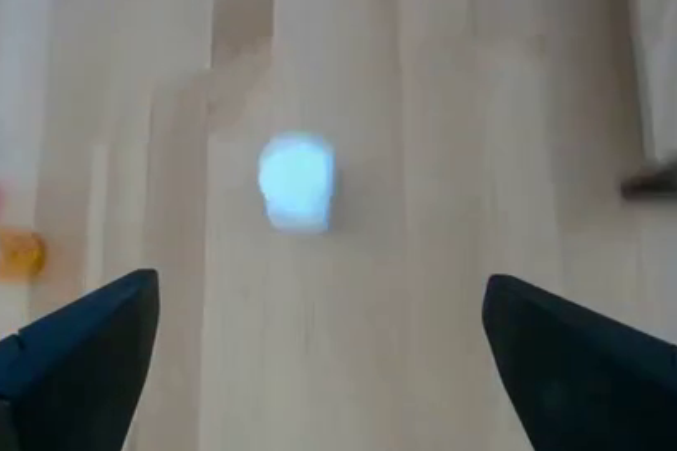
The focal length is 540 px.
(1) how much further does the gripper need to advance to be level with the bottle at x=295, y=181
Tell me briefly.
Solution: 18.7 centimeters forward.
